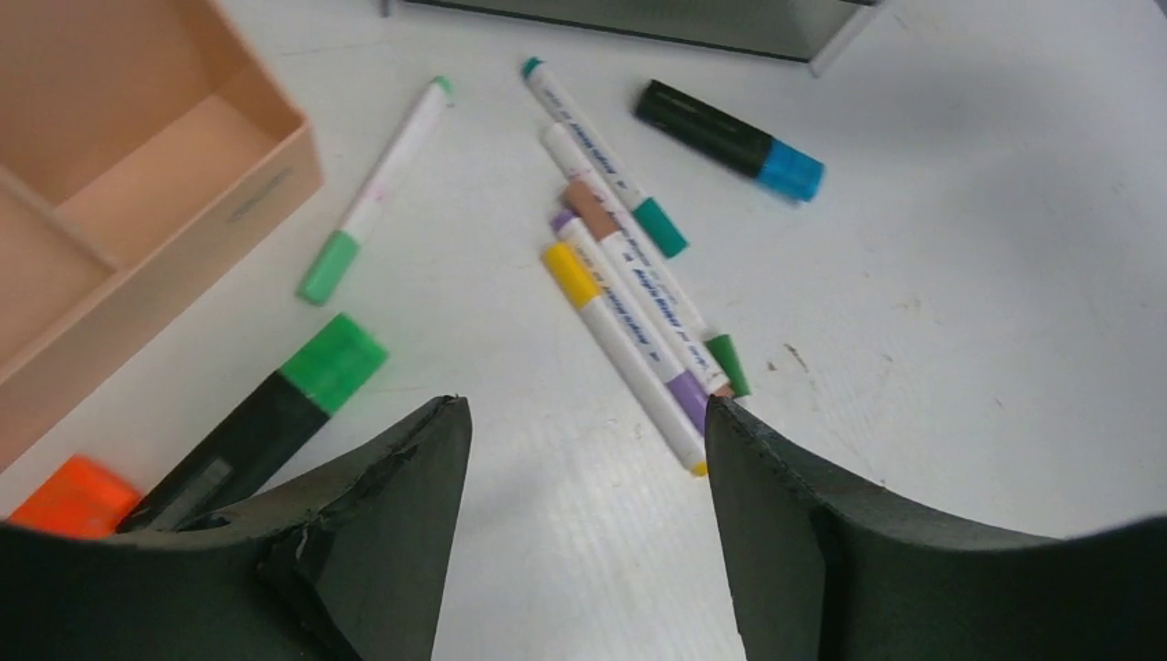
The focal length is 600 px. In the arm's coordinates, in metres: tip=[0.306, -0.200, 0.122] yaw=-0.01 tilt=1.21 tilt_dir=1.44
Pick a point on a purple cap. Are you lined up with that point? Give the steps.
Purple cap: at (687, 389)
Going straight down, the gripper lands at: (510, 456)
Gap right in the picture ≈ 0.076 m
Gap up in the picture ≈ 0.032 m
Picture right, in the arm's axes = (cos(yaw), sin(yaw)) = (cos(-0.01), sin(-0.01)) = (1.000, -0.010)
Picture up, in the arm's axes = (-sin(yaw), cos(yaw)) = (0.010, 1.000)
Move = gap right * picture right + gap up * picture up = 0.076 * (1.000, -0.010) + 0.032 * (0.010, 1.000) = (0.076, 0.031) m
Target = tip + move = (0.306, -0.200) + (0.076, 0.031) = (0.382, -0.169) m
Length of the move = sqrt(0.076^2 + 0.031^2) = 0.082 m
Lined up (within 0.02 m)? 0.082 >= 0.02, so no
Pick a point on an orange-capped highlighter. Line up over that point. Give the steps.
Orange-capped highlighter: at (79, 506)
Going straight down, the gripper lands at: (510, 456)
Gap right in the picture ≈ -0.141 m
Gap up in the picture ≈ -0.022 m
Picture right, in the arm's axes = (cos(yaw), sin(yaw)) = (cos(-0.01), sin(-0.01)) = (1.000, -0.010)
Picture up, in the arm's axes = (-sin(yaw), cos(yaw)) = (0.010, 1.000)
Move = gap right * picture right + gap up * picture up = -0.141 * (1.000, -0.010) + (-0.022) * (0.010, 1.000) = (-0.141, -0.021) m
Target = tip + move = (0.306, -0.200) + (-0.141, -0.021) = (0.165, -0.221) m
Length of the move = sqrt((-0.141)^2 + (-0.021)^2) = 0.143 m
Lined up already (within 0.02 m)? 0.143 >= 0.02, so no
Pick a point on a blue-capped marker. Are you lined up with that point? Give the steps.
Blue-capped marker: at (739, 145)
Going straight down, the gripper lands at: (510, 456)
Gap right in the picture ≈ 0.107 m
Gap up in the picture ≈ 0.160 m
Picture right, in the arm's axes = (cos(yaw), sin(yaw)) = (cos(-0.01), sin(-0.01)) = (1.000, -0.010)
Picture up, in the arm's axes = (-sin(yaw), cos(yaw)) = (0.010, 1.000)
Move = gap right * picture right + gap up * picture up = 0.107 * (1.000, -0.010) + 0.160 * (0.010, 1.000) = (0.109, 0.159) m
Target = tip + move = (0.306, -0.200) + (0.109, 0.159) = (0.415, -0.041) m
Length of the move = sqrt(0.109^2 + 0.159^2) = 0.193 m
Lined up (within 0.02 m)? 0.193 >= 0.02, so no
